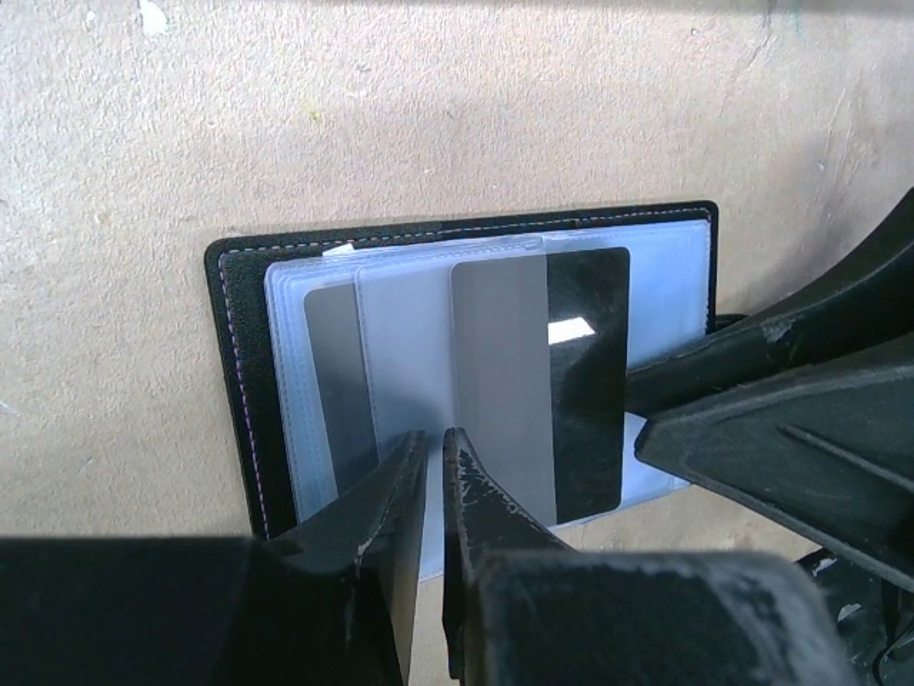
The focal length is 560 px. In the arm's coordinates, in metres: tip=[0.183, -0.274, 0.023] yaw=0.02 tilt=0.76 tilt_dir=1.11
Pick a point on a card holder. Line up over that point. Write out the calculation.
Card holder: at (234, 388)
Where the gripper would land: (416, 426)
Offset right in the picture ≈ -0.048 m
Offset up in the picture ≈ 0.018 m
Picture right, in the arm's axes = (cos(yaw), sin(yaw)) = (cos(0.02), sin(0.02)) = (1.000, 0.020)
Picture up, in the arm's axes = (-sin(yaw), cos(yaw)) = (-0.020, 1.000)
Move = offset right × picture right + offset up × picture up = -0.048 × (1.000, 0.020) + 0.018 × (-0.020, 1.000) = (-0.048, 0.017) m
Goal = tip + move = (0.183, -0.274) + (-0.048, 0.017) = (0.135, -0.257) m
Length of the move = √((-0.048)² + 0.017²) = 0.051 m
Already lined up (within 0.02 m)? 0.051 ≥ 0.02, so no
